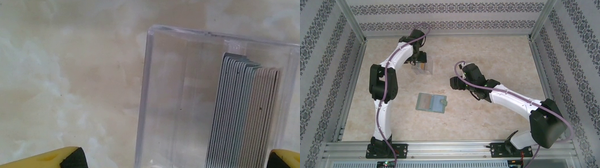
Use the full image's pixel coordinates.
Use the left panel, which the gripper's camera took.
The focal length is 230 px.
### how far is the hand from the credit cards at pixel 240,133 at the finger tips
2.9 centimetres

